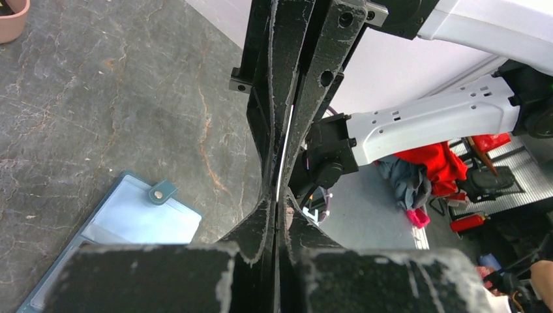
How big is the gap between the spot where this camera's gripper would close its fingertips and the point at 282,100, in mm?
54

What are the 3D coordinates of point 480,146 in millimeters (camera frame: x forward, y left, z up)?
(2650, -1896, 104)

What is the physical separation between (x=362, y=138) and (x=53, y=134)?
1.159 ft

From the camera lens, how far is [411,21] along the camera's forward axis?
0.735ft

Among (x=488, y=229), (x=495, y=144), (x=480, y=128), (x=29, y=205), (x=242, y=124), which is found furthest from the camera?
(x=488, y=229)

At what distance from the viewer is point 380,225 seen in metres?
0.658

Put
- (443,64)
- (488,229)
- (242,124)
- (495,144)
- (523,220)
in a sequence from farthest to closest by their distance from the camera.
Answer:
(488,229) → (523,220) → (495,144) → (443,64) → (242,124)

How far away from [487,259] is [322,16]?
425.4 cm

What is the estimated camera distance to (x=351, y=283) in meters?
0.031

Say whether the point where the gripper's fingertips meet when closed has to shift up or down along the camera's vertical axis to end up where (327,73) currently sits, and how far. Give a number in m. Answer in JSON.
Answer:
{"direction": "up", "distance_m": 0.069}

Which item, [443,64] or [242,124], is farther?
[443,64]

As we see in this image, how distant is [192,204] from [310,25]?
0.269m

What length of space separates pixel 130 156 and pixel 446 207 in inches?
168.42

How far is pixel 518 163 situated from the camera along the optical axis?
3.371 metres

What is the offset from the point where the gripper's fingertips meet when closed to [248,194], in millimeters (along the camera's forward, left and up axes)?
(276, 48, -38)

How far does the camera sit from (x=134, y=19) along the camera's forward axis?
0.429m

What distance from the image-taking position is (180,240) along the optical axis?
0.309 m

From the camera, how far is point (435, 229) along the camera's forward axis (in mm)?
3171

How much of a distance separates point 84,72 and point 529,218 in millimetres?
4115

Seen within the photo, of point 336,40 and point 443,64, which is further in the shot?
point 443,64

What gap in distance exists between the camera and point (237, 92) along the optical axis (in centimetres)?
52.0

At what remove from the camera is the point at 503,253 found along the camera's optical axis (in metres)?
3.355

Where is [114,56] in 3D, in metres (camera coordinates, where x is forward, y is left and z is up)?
(0.374, 0.223, 0.135)

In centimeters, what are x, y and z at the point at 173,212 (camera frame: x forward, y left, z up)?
(31.3, 11.9, -6.1)

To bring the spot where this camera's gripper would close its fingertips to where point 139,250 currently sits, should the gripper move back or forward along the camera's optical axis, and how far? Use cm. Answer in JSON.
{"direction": "back", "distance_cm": 11.6}

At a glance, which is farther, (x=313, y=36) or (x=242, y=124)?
(x=242, y=124)

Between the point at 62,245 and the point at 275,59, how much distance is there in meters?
0.248
